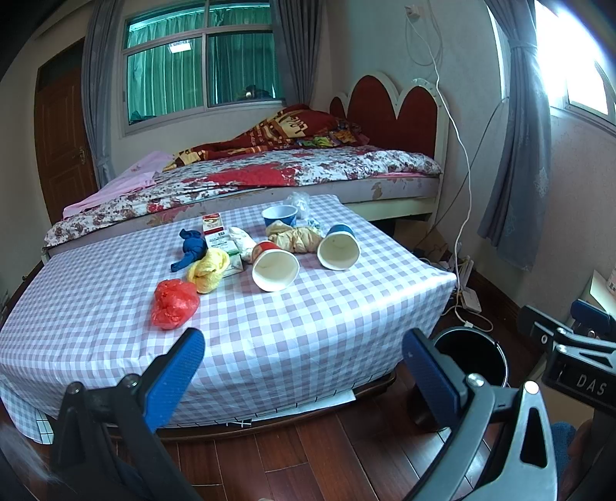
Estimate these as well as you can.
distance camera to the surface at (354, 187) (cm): 89.3
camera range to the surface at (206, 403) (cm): 31.0
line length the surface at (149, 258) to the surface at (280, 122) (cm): 152.8
